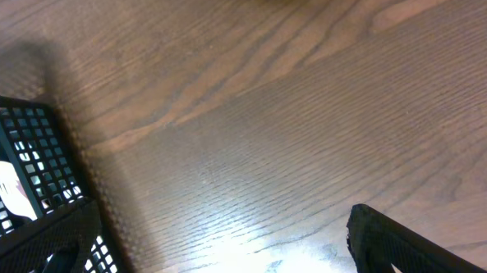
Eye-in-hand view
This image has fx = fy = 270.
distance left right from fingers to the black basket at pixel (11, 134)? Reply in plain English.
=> Looks like 0.199 meters left.
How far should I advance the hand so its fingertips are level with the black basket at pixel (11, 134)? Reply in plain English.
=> 0.149 meters more.
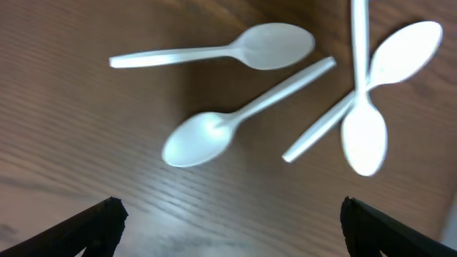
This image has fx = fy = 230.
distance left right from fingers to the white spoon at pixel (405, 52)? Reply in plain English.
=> Looks like 0.152 meters right.
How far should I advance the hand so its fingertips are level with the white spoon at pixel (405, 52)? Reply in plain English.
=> 0.137 meters more.
